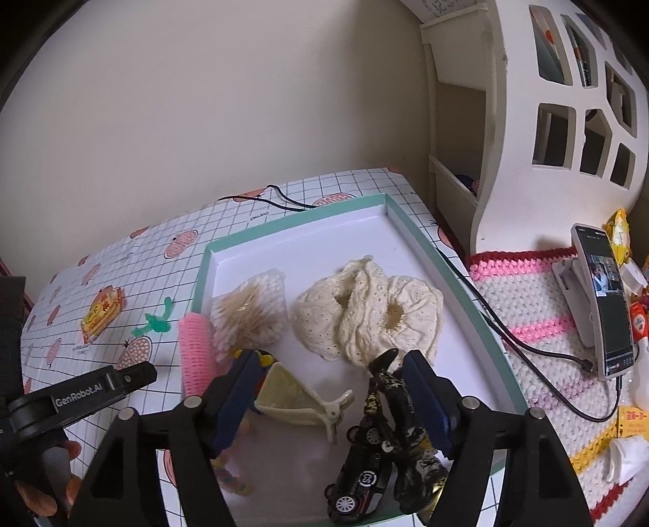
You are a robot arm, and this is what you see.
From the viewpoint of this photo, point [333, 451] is 14 centimetres away.
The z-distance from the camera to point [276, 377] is 13 centimetres.
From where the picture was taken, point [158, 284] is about 29 centimetres away.
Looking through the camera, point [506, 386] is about 12 centimetres away.
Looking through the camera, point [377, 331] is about 15 centimetres away.
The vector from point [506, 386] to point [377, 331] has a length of 10 centimetres.
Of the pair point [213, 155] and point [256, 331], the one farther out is point [213, 155].
